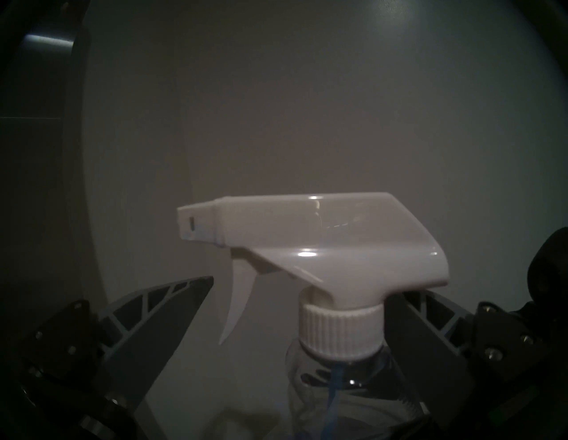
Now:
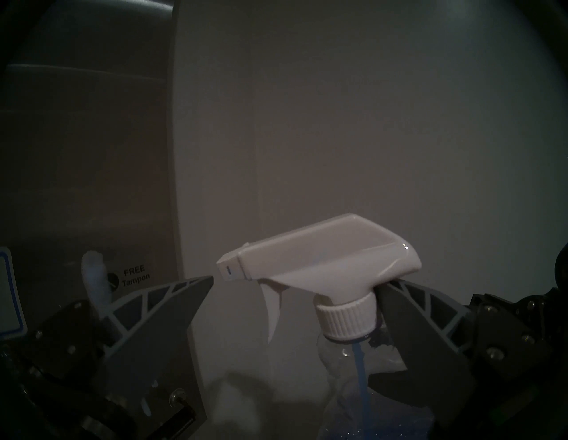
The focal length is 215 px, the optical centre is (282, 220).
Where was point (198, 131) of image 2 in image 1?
[116, 180]
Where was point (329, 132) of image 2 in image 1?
[264, 161]
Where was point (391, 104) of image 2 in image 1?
[321, 123]
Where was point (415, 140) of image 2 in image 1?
[351, 157]
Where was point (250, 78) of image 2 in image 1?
[177, 113]
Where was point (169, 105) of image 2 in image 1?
[79, 158]
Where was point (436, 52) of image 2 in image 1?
[363, 61]
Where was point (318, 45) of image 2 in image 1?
[242, 72]
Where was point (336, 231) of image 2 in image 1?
moved
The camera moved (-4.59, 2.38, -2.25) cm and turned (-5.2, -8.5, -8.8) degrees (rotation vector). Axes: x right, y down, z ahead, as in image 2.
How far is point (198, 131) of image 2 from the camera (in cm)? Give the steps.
Match in image 1: (116, 180)
Lens distortion: too large to triangulate
Depth ≈ 31.3 cm
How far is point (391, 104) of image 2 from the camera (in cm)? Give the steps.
Match in image 1: (321, 123)
Lens distortion: too large to triangulate
Depth ≈ 36.2 cm
